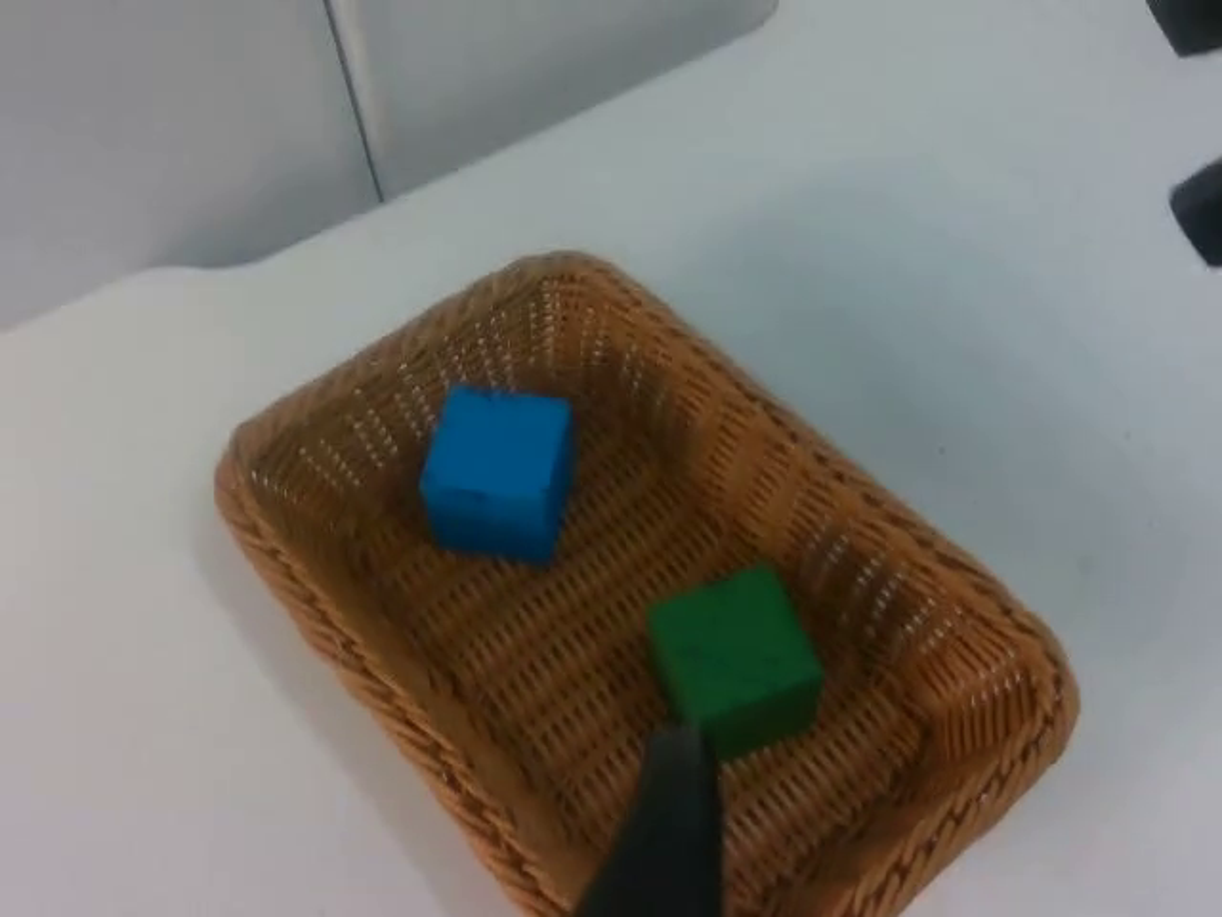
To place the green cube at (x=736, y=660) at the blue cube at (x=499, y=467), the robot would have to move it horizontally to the left in the image.
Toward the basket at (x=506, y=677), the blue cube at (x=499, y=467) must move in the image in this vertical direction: down.
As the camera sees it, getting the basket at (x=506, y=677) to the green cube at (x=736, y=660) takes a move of 8.5cm to the right, 1.5cm up and 5.3cm back.
